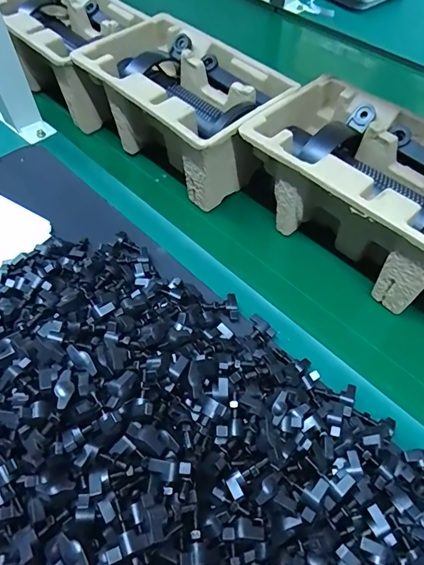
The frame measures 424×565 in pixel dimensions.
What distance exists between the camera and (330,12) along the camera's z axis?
72.2 centimetres

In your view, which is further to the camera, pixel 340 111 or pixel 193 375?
pixel 340 111

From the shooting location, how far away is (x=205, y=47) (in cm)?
47.1

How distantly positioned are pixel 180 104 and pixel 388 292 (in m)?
0.271

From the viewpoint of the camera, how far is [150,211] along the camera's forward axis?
1.482 ft

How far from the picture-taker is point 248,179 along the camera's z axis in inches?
19.10

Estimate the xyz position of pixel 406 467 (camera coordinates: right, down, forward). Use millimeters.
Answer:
(141, 134, 290)

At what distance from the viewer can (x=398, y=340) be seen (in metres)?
0.412

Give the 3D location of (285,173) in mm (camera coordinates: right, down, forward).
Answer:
(70, -105, 383)

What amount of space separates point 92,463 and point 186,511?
6.5 cm

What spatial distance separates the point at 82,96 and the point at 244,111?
0.752 feet

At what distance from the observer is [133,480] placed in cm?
25.4

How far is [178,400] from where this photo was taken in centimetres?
28.0

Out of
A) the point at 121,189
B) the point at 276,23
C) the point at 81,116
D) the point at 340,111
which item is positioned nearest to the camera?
the point at 340,111

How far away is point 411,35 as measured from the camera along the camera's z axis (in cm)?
84.6

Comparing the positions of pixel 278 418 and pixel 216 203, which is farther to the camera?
pixel 216 203

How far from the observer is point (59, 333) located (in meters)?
0.291

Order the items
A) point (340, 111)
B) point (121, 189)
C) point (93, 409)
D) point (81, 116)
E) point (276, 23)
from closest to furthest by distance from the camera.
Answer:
point (93, 409) < point (340, 111) < point (121, 189) < point (81, 116) < point (276, 23)

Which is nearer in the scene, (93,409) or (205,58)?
(93,409)

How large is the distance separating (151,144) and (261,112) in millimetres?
179

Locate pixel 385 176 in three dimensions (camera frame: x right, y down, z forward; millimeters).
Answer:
(173, -106, 398)

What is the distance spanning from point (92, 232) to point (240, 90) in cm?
21.7

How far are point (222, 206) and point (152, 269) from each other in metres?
0.126
